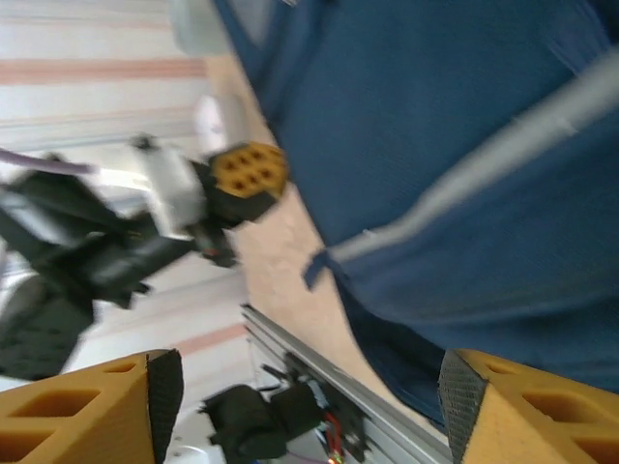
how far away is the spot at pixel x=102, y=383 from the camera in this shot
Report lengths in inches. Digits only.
2.8
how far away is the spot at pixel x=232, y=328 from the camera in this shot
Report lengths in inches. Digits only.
31.3
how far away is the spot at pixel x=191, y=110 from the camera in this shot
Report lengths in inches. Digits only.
28.1
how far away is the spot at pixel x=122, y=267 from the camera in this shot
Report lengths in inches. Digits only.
11.7
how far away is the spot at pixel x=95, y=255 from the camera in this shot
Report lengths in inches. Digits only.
11.6
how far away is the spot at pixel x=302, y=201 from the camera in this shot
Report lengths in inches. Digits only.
12.1
